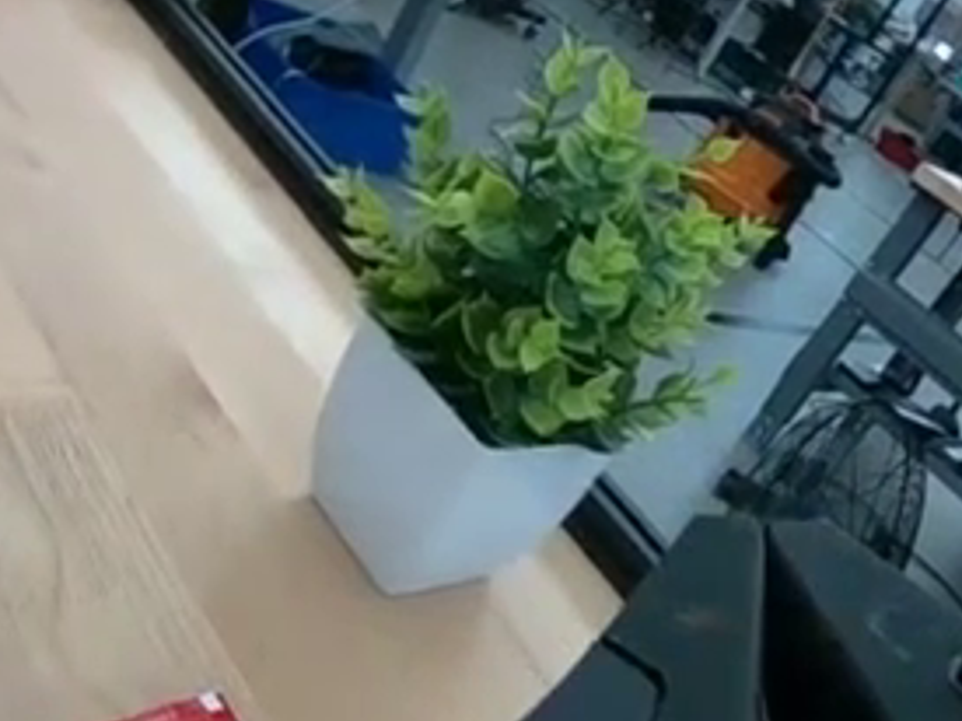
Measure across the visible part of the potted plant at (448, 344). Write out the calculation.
Real span ≈ 14.4 cm
Edges: (316, 458), (667, 158)
Apparent span = √((667 − 316)² + (458 − 158)²) = 462 px
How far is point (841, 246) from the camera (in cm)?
415.7
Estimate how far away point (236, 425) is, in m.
0.372
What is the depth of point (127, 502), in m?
0.316
